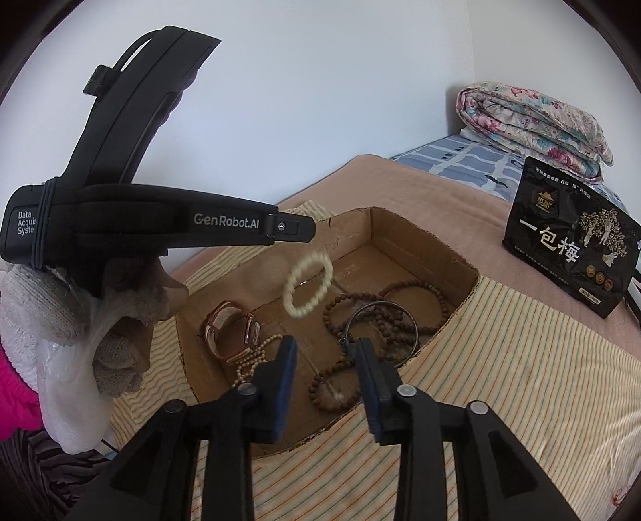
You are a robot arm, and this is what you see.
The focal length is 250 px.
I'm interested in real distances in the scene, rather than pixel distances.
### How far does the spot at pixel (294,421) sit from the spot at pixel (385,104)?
726 millimetres

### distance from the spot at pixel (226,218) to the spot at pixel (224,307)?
189 millimetres

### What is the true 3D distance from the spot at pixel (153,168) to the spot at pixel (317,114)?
336 millimetres

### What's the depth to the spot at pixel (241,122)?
342 millimetres

